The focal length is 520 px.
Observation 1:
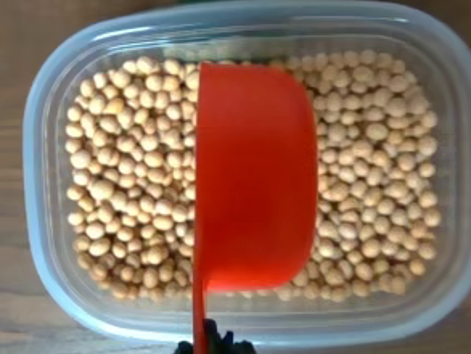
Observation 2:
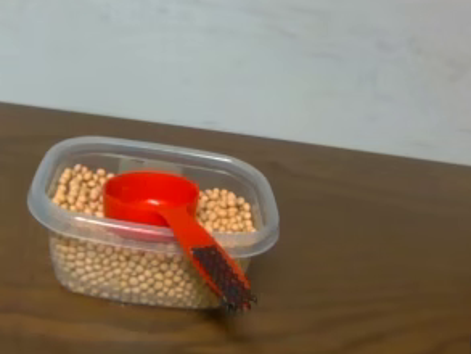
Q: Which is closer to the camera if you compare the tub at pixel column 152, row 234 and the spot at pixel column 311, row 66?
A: I'd say the tub at pixel column 152, row 234.
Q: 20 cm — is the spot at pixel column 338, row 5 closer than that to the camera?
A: No.
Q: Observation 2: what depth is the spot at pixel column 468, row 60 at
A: Somewhere near 63.7 cm.
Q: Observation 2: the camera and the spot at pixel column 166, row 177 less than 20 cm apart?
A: No.
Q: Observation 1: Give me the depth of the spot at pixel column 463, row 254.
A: The depth is 18.2 cm.
